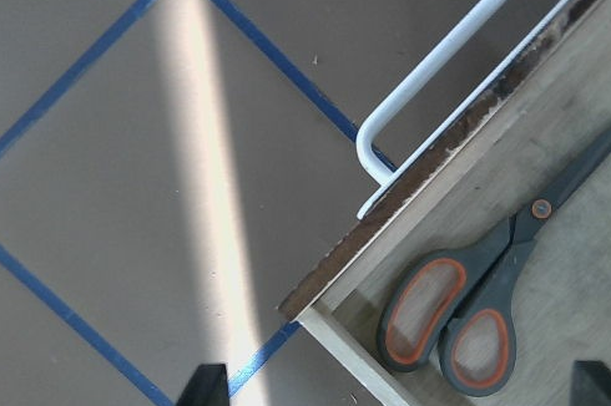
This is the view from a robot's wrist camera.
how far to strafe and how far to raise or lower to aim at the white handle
right 3.1 centimeters, up 10.0 centimeters

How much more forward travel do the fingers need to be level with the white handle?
15.5 centimeters

